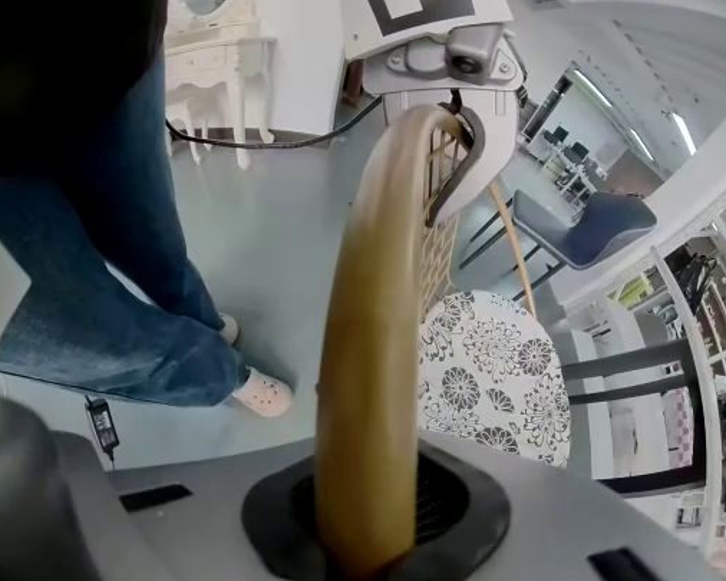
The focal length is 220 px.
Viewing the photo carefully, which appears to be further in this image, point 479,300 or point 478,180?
point 479,300

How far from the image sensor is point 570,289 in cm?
113.1

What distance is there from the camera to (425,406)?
266mm

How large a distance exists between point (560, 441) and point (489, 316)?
0.976 feet

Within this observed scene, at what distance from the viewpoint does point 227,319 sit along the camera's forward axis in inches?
32.68

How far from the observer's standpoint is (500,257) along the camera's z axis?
1199mm

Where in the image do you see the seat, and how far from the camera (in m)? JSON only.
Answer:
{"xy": [491, 373], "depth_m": 0.329}

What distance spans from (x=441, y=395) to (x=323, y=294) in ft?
2.396

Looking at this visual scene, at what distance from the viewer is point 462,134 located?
0.135 m

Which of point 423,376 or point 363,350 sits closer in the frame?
point 363,350

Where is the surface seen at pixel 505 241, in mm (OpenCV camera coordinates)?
(939, -349, 1264)

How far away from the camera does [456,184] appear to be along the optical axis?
14.4cm

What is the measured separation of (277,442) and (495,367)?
766 millimetres

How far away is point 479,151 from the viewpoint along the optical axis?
12.5 cm

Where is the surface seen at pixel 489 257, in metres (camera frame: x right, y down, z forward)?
(0.768, -0.218, 1.196)

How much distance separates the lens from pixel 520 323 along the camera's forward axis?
37.5 cm

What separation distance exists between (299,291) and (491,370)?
80.5cm

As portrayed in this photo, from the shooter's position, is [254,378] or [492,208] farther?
[492,208]
